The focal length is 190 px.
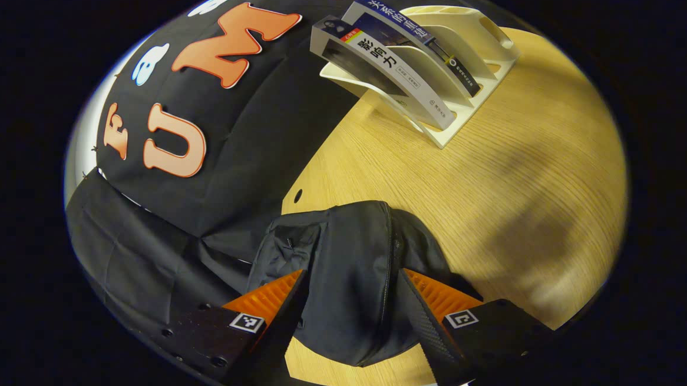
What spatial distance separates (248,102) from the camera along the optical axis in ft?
1.615

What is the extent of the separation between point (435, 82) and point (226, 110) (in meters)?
0.598

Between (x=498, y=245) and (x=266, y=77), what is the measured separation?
2.277ft

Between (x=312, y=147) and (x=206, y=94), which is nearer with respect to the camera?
(x=206, y=94)

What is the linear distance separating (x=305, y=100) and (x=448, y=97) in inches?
18.95

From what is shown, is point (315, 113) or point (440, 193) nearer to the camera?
point (440, 193)

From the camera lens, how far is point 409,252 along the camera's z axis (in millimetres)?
176

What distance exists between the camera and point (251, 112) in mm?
521

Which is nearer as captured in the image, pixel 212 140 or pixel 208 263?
pixel 212 140

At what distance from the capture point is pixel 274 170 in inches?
28.06

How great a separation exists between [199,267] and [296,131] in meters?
0.799

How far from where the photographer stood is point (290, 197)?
2.447 ft

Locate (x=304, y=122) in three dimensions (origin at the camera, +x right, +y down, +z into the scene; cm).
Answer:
(-13.9, -28.7, 61.9)

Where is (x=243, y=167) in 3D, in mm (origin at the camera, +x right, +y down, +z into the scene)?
(-387, -112, 649)

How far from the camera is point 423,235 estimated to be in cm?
19.6

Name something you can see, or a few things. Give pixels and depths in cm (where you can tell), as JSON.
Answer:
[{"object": "zip", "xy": [389, 258]}, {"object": "bag", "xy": [352, 276]}, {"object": "shelf", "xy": [469, 99], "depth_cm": 20.7}, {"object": "blue book", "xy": [422, 37]}, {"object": "counter", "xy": [499, 176], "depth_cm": 15.7}, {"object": "white book", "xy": [396, 79], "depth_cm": 17.9}]

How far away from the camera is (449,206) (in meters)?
0.200

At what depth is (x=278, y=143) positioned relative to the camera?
641mm
